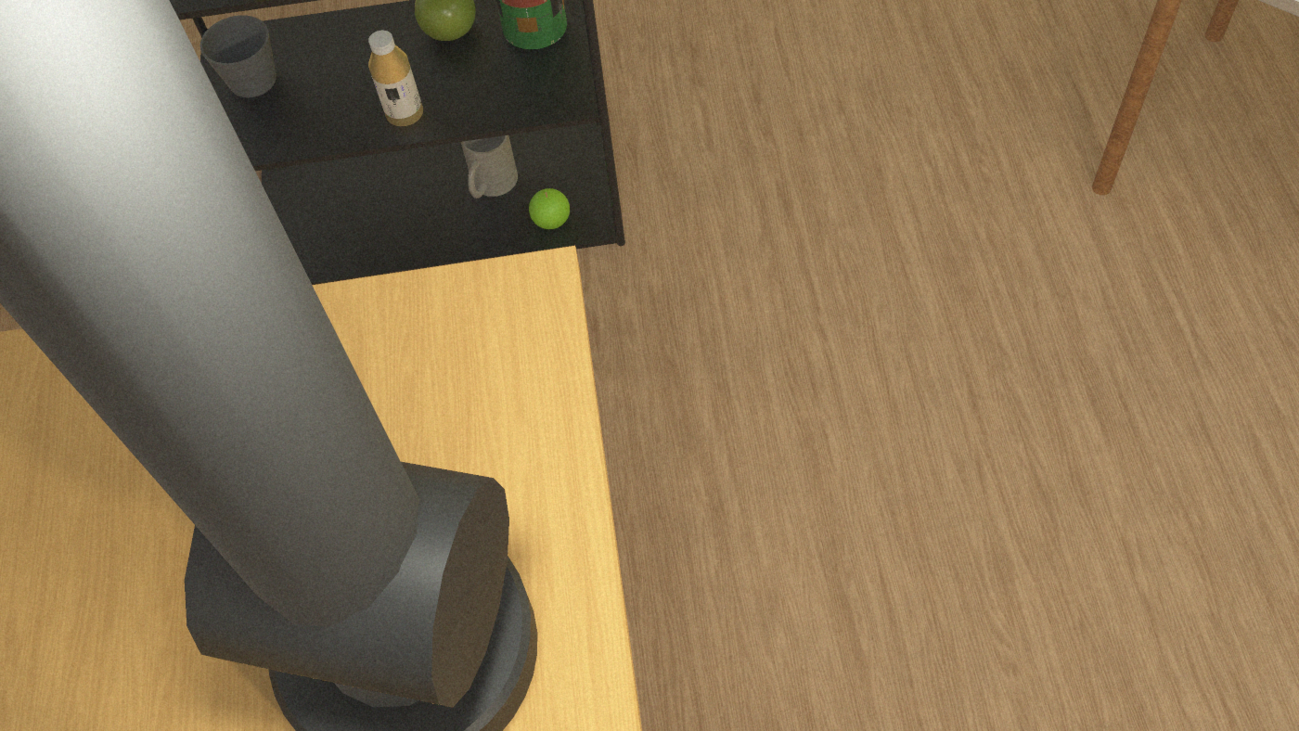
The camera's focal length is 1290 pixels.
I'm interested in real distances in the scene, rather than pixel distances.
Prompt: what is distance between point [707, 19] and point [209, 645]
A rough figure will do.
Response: 6 ft

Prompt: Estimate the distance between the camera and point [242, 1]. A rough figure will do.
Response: 5 ft

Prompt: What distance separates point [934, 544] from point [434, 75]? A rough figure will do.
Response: 3 ft

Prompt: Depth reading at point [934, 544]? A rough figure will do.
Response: 5 ft

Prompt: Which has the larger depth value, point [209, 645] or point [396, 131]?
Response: Point [396, 131]

